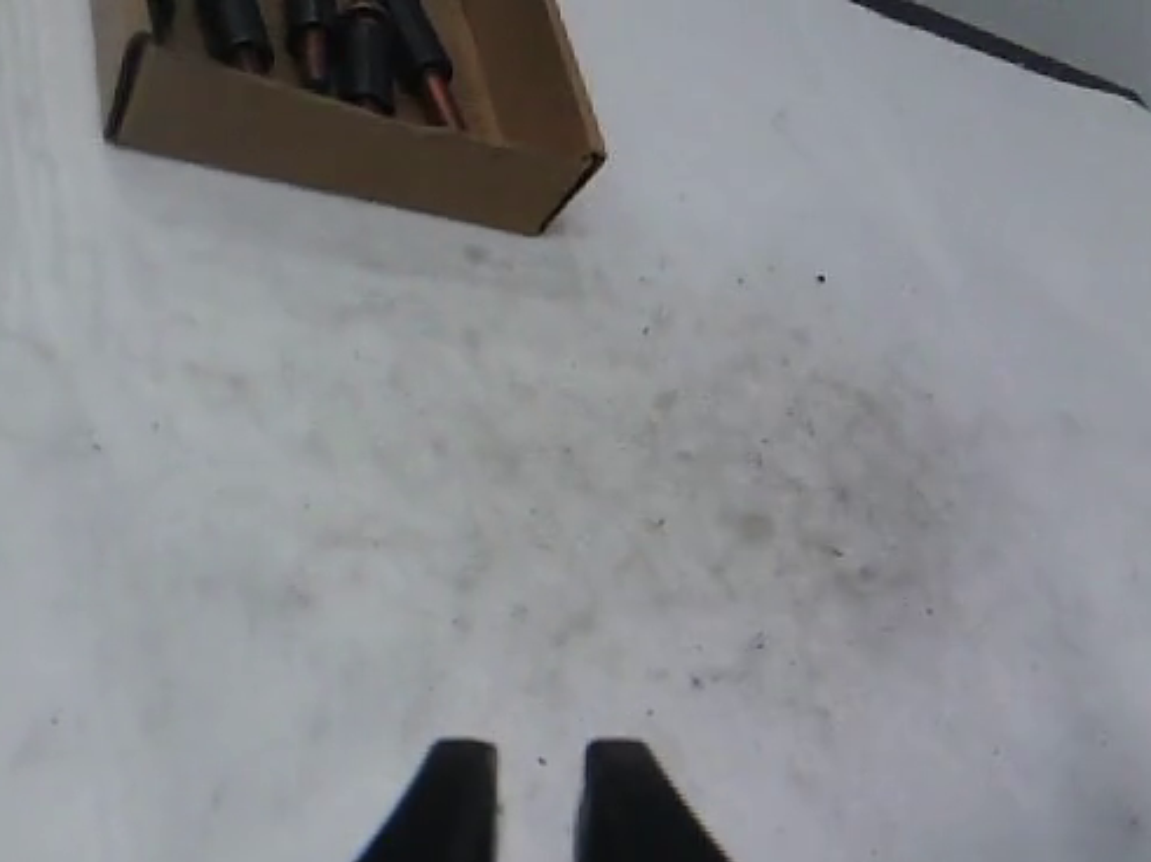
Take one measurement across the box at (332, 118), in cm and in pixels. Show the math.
Physical size: about 15.6 cm
Edges: (104, 118), (596, 118)
Size in the image = 596 - 104 = 492 px
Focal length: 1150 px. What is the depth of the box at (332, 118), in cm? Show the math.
Distance = focal length * physical size / size in the image = 1150 * 15.6 / 492 = 36.5 cm
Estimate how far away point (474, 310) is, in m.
0.371
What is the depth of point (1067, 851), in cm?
38.0
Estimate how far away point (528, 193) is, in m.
0.385
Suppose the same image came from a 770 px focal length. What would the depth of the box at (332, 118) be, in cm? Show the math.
Distance = focal length * physical size / size in the image = 770 * 15.6 / 492 = 24.4 cm
